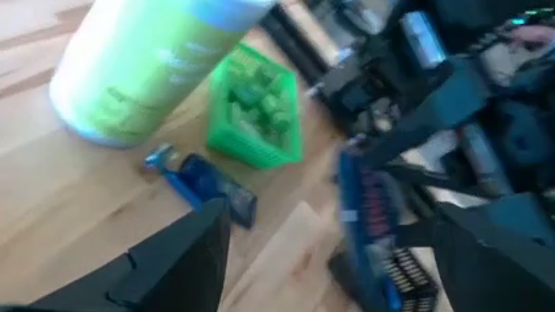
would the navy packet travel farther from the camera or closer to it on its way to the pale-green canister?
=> closer
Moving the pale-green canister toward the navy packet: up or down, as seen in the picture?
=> down
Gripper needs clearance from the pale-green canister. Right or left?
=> right
